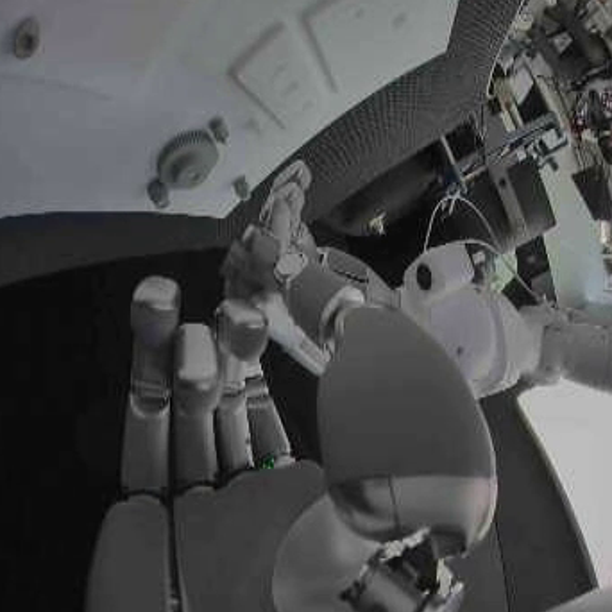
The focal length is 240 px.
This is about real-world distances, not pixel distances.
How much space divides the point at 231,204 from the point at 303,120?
15.4 cm

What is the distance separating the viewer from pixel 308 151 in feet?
1.105

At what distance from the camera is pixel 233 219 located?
0.407 m

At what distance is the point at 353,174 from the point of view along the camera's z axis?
52.4cm

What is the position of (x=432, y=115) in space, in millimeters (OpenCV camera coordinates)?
(257, -313, 400)

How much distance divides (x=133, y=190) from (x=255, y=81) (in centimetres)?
14.2

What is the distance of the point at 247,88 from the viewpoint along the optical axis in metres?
0.169

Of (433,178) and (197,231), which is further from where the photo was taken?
(433,178)

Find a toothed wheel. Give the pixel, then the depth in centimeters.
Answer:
(187, 160), 18.9 centimeters

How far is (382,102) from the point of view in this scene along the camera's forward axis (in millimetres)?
299

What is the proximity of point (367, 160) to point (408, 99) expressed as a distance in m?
0.172

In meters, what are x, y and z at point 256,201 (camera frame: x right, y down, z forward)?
(-0.083, -0.145, 0.397)

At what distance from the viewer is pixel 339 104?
0.848 ft

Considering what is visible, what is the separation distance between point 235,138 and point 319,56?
10.7 centimetres

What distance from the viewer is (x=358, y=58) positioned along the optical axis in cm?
19.4

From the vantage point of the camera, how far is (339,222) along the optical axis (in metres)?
1.391

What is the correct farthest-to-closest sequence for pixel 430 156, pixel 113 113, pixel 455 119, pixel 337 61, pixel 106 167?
pixel 430 156 > pixel 455 119 > pixel 337 61 > pixel 106 167 > pixel 113 113

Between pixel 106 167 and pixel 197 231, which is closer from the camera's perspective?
pixel 106 167
